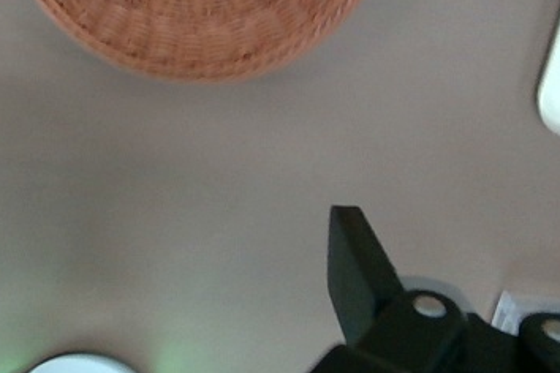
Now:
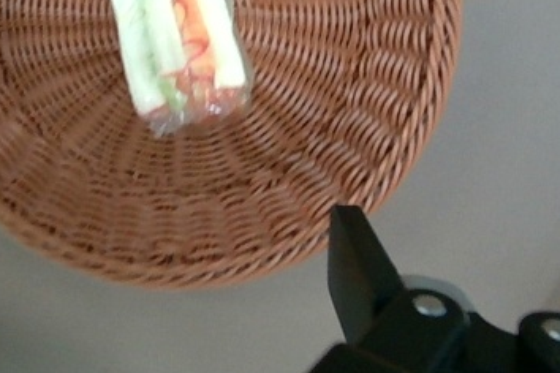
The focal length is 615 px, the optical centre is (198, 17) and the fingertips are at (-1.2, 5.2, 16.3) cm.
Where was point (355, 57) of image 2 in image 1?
out of view
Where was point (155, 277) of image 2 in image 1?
[243, 69]
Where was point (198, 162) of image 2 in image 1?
out of view
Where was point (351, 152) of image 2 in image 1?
out of view
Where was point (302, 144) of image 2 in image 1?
out of view
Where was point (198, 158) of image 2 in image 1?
out of view
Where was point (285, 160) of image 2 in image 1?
out of view
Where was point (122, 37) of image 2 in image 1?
out of view
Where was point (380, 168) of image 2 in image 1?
out of view
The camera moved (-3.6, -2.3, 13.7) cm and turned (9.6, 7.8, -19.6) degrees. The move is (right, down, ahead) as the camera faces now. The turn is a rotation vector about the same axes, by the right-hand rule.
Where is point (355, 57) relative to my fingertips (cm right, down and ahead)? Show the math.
Match in image 1: out of view, so can't triangulate
Depth ≈ 35.9 cm
Right of the camera = (x - centre x) × depth / focal length = (355 - 198) × 35.9 / 615 = 9.2 cm
Down from the camera = (y - centre y) × depth / focal length = (57 - 17) × 35.9 / 615 = 2.3 cm
From the fingertips = (right, down, depth) - fingertips = (9.2, 2.3, 35.9) - (-1.2, 5.2, 16.3) = (10.4, -2.9, 19.6) cm
Between the fingers? no
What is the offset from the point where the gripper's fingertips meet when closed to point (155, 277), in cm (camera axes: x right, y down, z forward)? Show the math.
Match in image 1: (243, 69)
Lens distortion: small
Without the rotation = (243, 69) rotated by (-9.6, -7.8, 19.6) degrees = (122, 172)
Disparity in y = 172 - 277 = -105 px
Pixels from centre = 172 - 17 = 155 px
Depth = (focal length × move down - pixels from centre × move ahead) / disparity = (615 × (-2.3) - 155 × 13.7) / (-105) = (-1414.5 - 2123.5) / (-105) = -3538 / (-105) = 33.7 cm
Right of the camera = (x - centre x) × depth / focal length = (155 - 198) × 33.7 / 615 = -2.4 cm
Down from the camera = (y - centre y) × depth / focal length = (277 - 17) × 33.7 / 615 = 14.2 cm
From the fingertips = (right, down, depth) - fingertips = (-2.4, 14.2, 33.7) - (-1.2, 5.2, 16.3) = (-1.2, 9.0, 17.4) cm
Between the fingers? no
